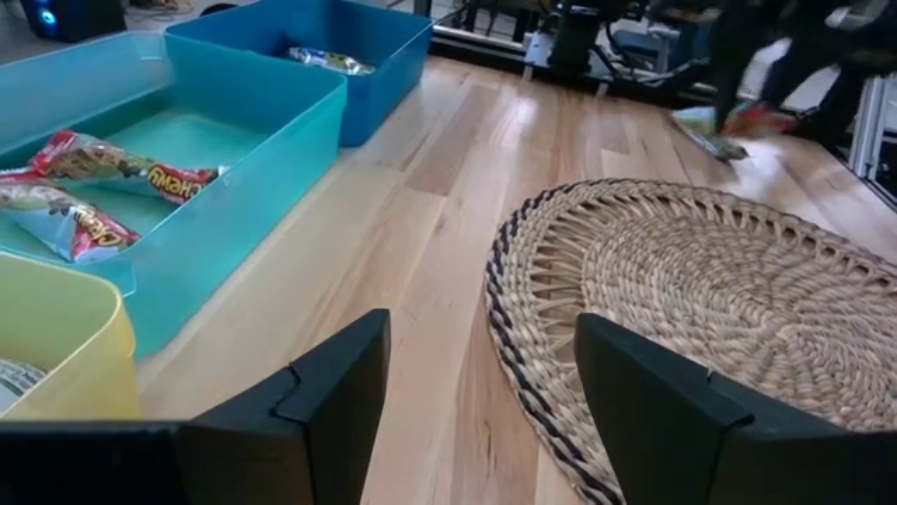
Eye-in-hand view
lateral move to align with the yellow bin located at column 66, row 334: left: 16 cm
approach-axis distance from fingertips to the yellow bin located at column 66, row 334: 6 cm
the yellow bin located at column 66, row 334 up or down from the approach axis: down
